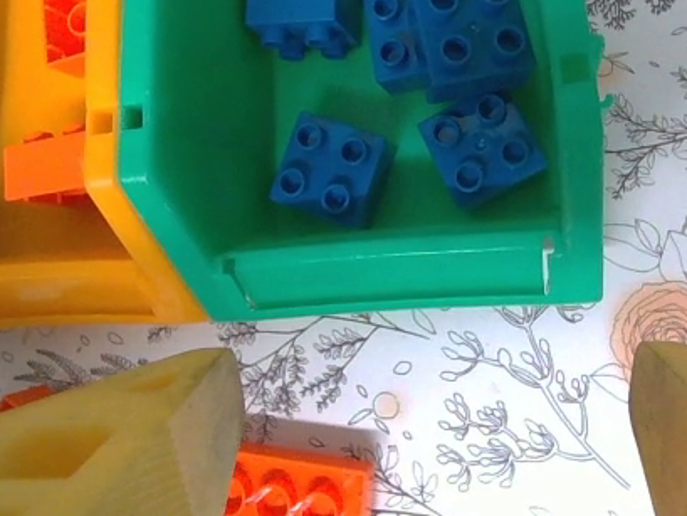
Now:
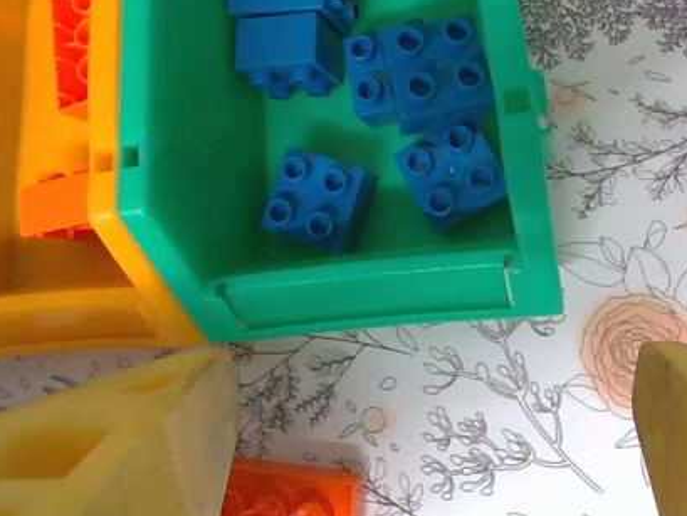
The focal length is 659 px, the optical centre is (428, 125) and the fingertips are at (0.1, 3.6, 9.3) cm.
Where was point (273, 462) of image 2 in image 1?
[277, 448]
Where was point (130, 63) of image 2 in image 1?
[133, 12]
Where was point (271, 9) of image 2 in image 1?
out of view
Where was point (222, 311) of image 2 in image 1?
[229, 289]
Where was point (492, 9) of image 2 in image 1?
out of view
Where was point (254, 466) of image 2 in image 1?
[257, 453]
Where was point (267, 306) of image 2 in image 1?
[278, 285]
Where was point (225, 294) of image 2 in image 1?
[234, 271]
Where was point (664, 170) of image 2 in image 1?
out of view
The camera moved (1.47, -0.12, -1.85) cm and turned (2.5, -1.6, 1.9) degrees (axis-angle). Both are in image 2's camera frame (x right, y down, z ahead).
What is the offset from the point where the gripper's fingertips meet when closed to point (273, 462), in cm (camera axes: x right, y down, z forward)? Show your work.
Match in image 1: (277, 448)
Lens distortion: small
Without the rotation = (277, 448) rotated by (-2.5, 1.6, -1.9) degrees = (304, 487)
Parallax in x = 304 - 273 = 31 px
Pixels from centre = 304 - 428 = -124 px
Depth = (focal length * move right - pixels from centre * move ahead) / parallax = (659 * 1.47 - (-124) * (-1.85)) / 31 = (968.73 - 229.4) / 31 = 739.33 / 31 = 23.8 cm
Right of the camera ≈ -5.7 cm
Down from the camera ≈ 12.3 cm
Offset = (right, down, depth) - fingertips = (-5.7, 12.3, 23.8) - (0.1, 3.6, 9.3) = (-5.8, 8.7, 14.5) cm
Would closing now pinch that exact spot? no
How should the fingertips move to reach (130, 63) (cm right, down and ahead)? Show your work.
Match in image 1: (133, 12)
Lens distortion: small
Without the rotation = (133, 12) rotated by (-2.5, 1.6, -1.9) degrees = (154, 52)
Parallax in x = 154 - 130 = 24 px
Pixels from centre = 154 - 428 = -274 px
Depth = (focal length * move right - pixels from centre * move ahead) / parallax = (659 * 1.47 - (-274) * (-1.85)) / 24 = (968.73 - 506.9) / 24 = 461.83 / 24 = 19.2 cm
Right of the camera = (x - centre x) * depth / focal length = (130 - 428) * 19.2 / 659 = -8.7 cm
Down from the camera = (y - centre y) * depth / focal length = (63 - 125) * 19.2 / 659 = -1.8 cm
Offset = (right, down, depth) - fingertips = (-8.7, -1.8, 19.2) - (0.1, 3.6, 9.3) = (-8.8, -5.4, 9.9) cm
Would closing now pinch that exact spot? no
